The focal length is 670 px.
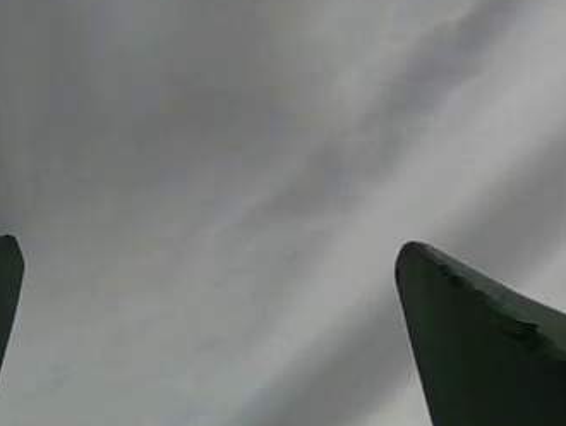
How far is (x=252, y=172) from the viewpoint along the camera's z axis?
0.572 feet

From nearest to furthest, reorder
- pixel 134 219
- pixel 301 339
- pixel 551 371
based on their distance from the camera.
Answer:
1. pixel 551 371
2. pixel 134 219
3. pixel 301 339

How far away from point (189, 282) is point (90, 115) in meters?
0.057

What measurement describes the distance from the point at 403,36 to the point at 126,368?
0.388 feet

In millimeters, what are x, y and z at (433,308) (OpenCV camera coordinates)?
(29, 18, 136)

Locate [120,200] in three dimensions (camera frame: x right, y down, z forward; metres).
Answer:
(-0.040, -0.003, 0.163)

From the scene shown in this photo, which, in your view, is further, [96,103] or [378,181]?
[378,181]

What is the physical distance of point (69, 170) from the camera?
0.505 ft

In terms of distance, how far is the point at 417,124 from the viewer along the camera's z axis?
18.8cm

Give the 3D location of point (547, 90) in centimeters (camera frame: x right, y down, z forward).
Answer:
(7.7, -3.6, 20.0)

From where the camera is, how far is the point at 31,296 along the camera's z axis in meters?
0.166

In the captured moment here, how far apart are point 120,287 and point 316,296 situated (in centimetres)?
6.0

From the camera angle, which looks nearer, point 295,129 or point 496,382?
point 496,382

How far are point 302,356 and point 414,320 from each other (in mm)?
73

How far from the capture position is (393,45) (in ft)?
0.566

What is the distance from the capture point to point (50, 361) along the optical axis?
178mm

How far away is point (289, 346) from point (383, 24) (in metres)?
0.100

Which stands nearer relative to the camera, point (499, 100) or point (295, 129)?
point (295, 129)

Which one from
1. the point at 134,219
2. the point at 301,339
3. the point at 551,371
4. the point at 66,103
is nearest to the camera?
the point at 551,371

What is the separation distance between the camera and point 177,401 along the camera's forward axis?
0.666ft

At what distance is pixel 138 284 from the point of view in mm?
177

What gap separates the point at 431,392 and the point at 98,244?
0.086m

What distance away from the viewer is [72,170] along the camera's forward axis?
0.154 metres
